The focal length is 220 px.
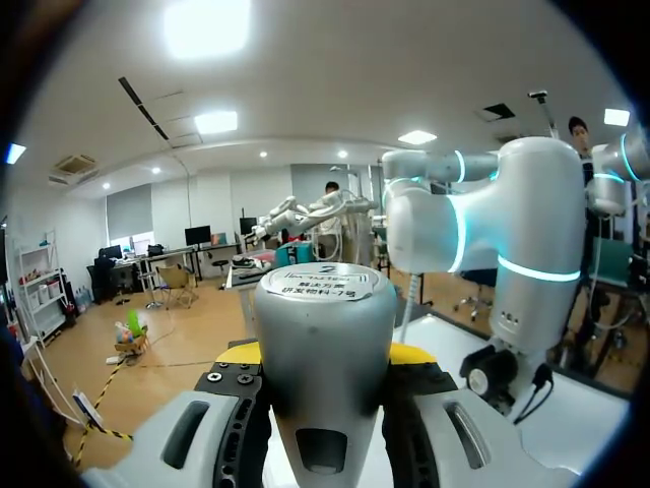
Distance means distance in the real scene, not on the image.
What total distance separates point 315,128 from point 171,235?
12.760ft

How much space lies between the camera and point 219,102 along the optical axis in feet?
6.039

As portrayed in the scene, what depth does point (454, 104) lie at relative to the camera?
2.116 m

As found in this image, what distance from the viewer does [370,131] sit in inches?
137.32

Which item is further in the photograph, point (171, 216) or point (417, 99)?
point (171, 216)

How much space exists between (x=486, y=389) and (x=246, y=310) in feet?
4.705

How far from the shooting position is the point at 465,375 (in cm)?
18.0

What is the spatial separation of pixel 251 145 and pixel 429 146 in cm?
378.9

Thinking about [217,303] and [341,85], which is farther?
[217,303]

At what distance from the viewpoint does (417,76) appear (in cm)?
164.6

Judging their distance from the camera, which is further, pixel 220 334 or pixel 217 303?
pixel 217 303

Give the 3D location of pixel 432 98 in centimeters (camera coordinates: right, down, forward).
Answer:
(135.4, -204.6, 208.4)

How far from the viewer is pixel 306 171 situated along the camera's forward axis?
199.77 inches

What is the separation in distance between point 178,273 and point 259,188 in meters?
2.876

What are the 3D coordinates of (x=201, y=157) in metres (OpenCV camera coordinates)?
(-2.437, -1.790, 3.253)

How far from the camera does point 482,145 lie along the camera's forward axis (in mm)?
3528

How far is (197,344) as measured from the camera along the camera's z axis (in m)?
1.782

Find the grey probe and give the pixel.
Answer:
(325,305)
